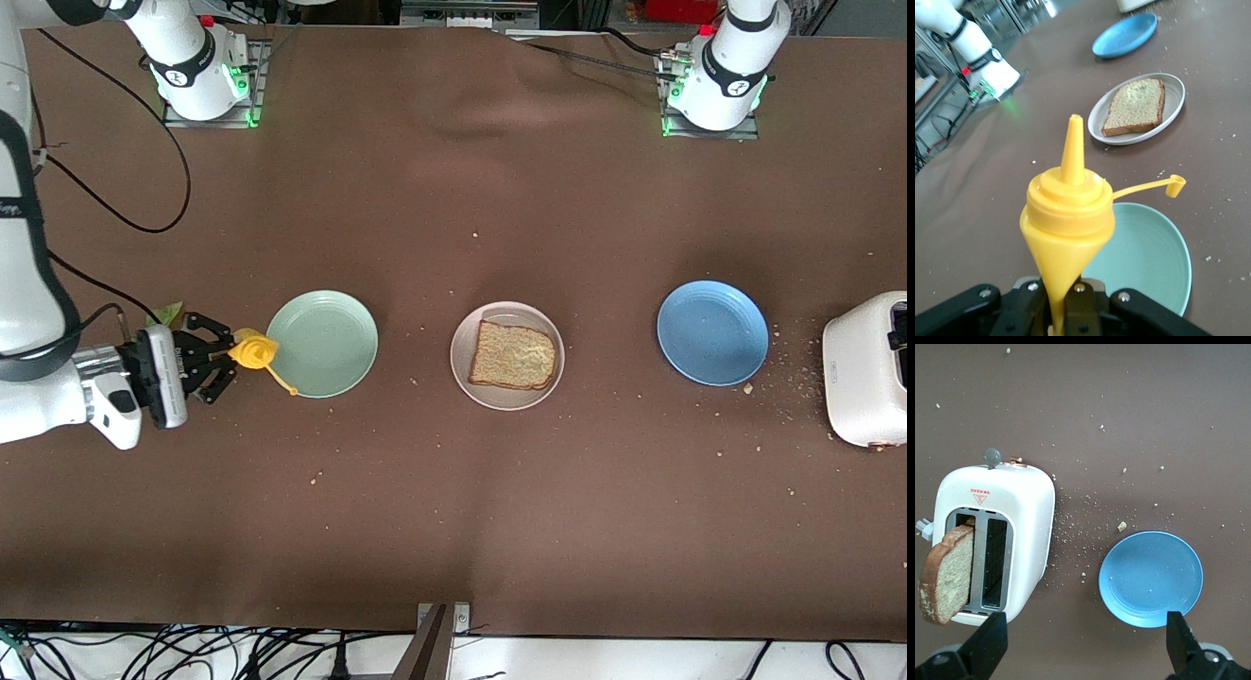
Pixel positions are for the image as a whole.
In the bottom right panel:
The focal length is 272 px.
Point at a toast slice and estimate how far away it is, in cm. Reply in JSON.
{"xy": [947, 575], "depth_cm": 31.0}
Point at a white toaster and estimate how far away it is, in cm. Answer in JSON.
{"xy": [1030, 508], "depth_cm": 35.4}
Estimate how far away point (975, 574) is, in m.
0.365
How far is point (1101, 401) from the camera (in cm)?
46.8
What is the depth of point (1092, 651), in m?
0.569
